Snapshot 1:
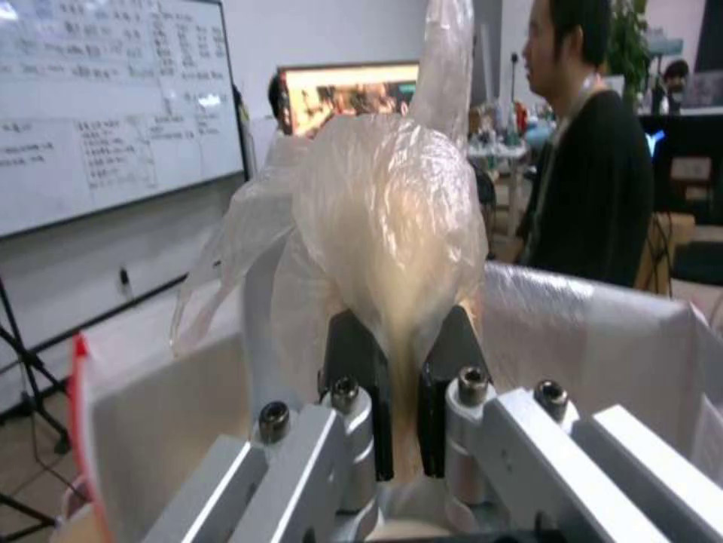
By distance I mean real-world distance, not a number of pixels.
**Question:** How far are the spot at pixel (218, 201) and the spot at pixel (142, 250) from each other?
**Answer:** ~65 centimetres.

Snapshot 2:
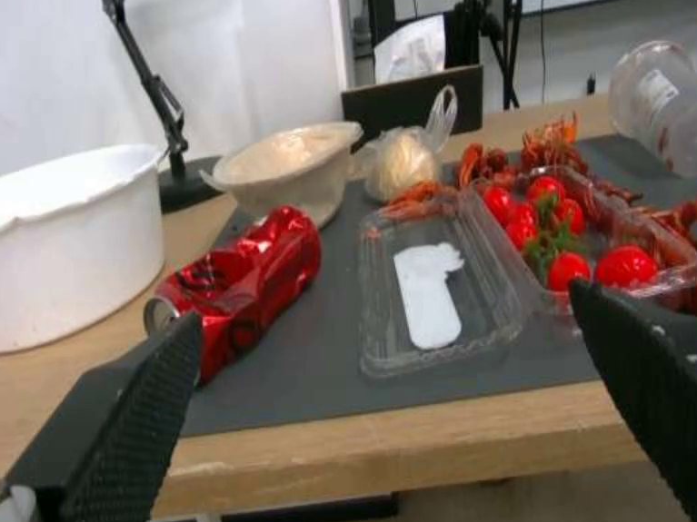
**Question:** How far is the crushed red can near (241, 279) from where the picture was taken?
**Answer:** ~33 centimetres.

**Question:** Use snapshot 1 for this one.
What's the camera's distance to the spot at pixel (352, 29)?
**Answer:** ~376 centimetres.

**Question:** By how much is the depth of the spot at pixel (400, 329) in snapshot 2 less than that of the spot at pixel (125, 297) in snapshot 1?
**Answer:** 211 centimetres.

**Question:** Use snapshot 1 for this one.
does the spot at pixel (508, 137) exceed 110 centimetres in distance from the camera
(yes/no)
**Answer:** Yes.

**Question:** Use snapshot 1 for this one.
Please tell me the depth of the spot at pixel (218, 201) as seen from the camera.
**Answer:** ~295 centimetres.

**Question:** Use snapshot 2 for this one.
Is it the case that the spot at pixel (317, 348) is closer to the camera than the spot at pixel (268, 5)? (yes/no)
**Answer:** Yes.

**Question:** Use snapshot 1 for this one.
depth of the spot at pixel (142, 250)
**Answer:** ~249 centimetres.

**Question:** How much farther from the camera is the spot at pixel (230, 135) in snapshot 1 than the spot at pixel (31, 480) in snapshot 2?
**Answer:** 265 centimetres.

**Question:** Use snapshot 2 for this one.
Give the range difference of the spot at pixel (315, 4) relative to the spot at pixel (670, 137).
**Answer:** ~31 centimetres.

